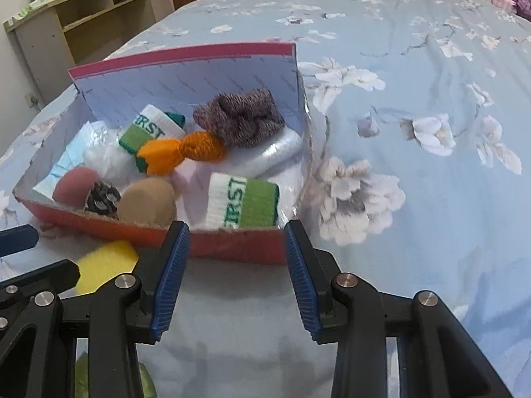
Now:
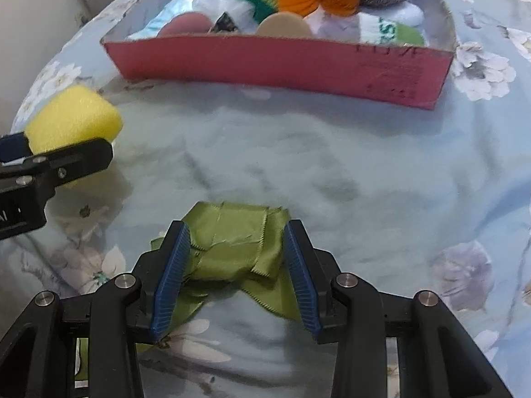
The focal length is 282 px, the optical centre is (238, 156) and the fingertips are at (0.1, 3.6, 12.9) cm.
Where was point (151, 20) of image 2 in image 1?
[55, 163]
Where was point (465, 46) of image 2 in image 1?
[349, 171]
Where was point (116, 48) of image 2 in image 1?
[24, 202]
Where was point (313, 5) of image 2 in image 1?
[179, 158]
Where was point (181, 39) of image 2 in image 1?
[62, 213]
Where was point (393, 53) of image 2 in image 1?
[228, 235]
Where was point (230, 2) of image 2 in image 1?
[115, 151]
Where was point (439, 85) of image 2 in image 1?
[286, 251]
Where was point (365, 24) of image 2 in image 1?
[214, 190]
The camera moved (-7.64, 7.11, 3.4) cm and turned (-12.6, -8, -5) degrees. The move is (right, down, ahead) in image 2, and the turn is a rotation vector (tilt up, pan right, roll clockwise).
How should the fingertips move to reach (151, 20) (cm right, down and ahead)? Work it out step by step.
Match in image 1: (55, 163)
Lens distortion: too large to triangulate
Estimated depth ≈ 25.8 cm
Right of the camera ≈ -9.1 cm
Down from the camera ≈ -14.1 cm
From the fingertips = (right, down, depth) - fingertips = (-9.1, -14.1, 25.8) - (0.1, 3.6, 12.9) = (-9.2, -17.7, 12.9) cm
Would closing now pinch that exact spot? no
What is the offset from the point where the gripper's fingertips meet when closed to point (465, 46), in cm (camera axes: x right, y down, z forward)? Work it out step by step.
Match in image 1: (349, 171)
Lens distortion: too large to triangulate
Estimated depth ≈ 17.3 cm
Right of the camera ≈ 20.0 cm
Down from the camera ≈ -9.6 cm
From the fingertips = (right, down, depth) - fingertips = (20.0, -9.6, 17.3) - (0.1, 3.6, 12.9) = (19.9, -13.2, 4.4) cm
Would closing now pinch that exact spot? no
